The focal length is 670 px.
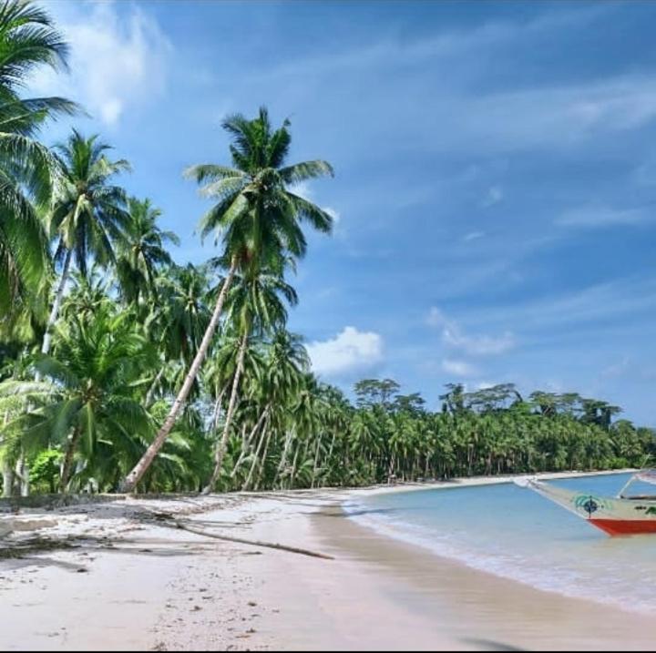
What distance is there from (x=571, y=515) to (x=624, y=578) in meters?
18.4

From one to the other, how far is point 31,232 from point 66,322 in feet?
50.6

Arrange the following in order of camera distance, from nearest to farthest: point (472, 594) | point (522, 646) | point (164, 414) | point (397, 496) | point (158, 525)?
point (522, 646), point (472, 594), point (158, 525), point (164, 414), point (397, 496)

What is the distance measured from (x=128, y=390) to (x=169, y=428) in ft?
8.06

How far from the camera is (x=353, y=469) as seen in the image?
75.4 meters

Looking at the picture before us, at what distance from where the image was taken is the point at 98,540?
41.2 feet

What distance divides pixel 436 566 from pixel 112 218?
60.3 feet

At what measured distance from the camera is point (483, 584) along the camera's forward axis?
1045 centimetres

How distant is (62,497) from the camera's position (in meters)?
18.7

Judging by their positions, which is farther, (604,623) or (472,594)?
(472,594)

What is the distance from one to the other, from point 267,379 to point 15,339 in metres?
16.9

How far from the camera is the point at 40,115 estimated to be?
1358 centimetres

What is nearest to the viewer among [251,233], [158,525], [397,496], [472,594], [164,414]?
[472,594]

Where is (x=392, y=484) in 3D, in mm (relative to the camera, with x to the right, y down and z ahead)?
(7682, 18850, 79562)

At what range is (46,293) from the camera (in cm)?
1959

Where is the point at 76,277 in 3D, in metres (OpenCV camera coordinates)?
(-12.92, -2.53, 34.25)

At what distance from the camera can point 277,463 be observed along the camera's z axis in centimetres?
6066

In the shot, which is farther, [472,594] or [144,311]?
[144,311]

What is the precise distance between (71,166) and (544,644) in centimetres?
2350

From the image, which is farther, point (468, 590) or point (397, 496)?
point (397, 496)

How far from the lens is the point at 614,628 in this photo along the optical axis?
23.4ft

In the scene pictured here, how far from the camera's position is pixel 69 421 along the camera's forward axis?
62.2 ft

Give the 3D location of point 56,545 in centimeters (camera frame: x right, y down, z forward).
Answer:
(-456, 368, 1115)
